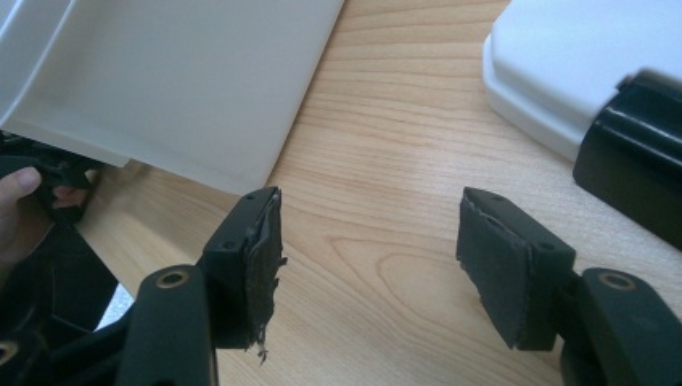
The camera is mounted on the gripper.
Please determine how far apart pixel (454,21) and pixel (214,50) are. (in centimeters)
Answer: about 11.7 cm
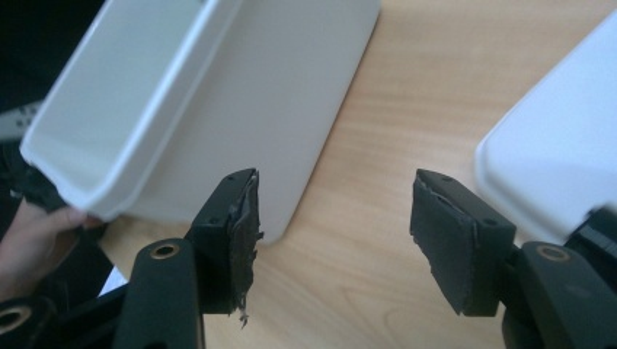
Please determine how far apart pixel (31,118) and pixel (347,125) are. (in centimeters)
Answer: about 27.4 cm
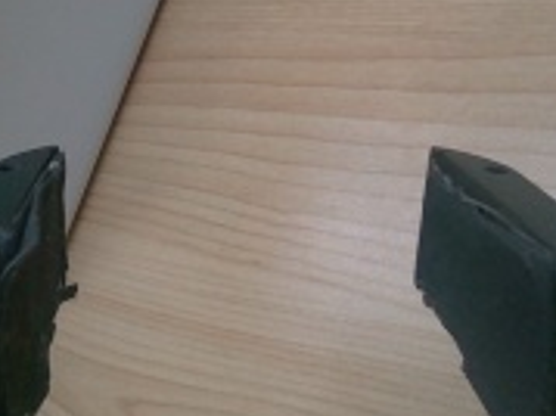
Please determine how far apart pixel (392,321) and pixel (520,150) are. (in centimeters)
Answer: about 5.8 cm
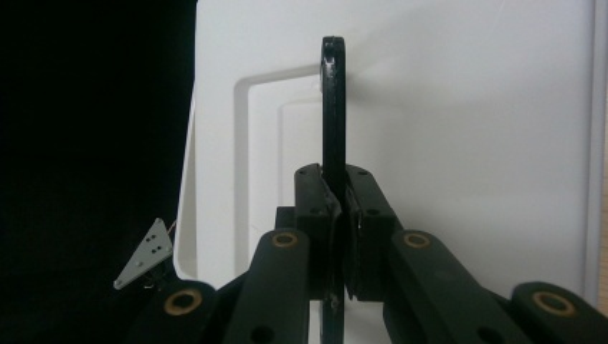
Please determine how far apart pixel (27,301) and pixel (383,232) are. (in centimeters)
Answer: about 119.5 cm
